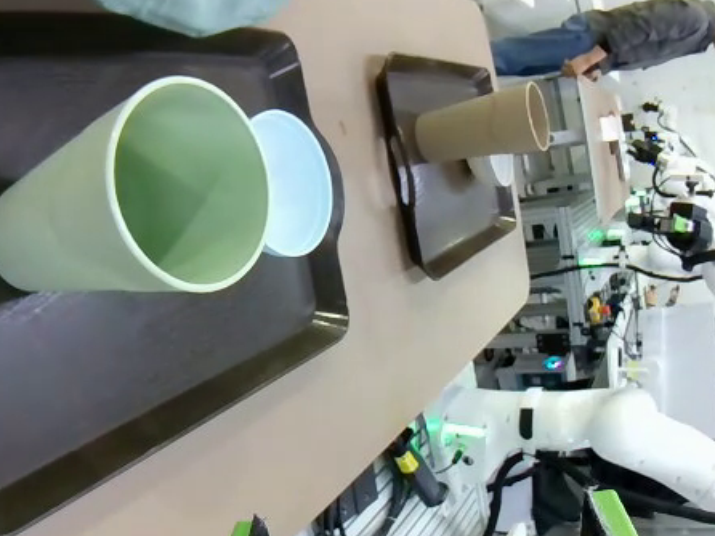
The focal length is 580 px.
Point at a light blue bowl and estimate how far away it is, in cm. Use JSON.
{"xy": [297, 161], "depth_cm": 44.6}
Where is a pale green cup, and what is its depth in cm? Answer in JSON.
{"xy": [154, 201], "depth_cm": 28.5}
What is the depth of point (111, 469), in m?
0.321
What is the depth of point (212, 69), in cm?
43.6
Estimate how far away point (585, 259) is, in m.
2.378
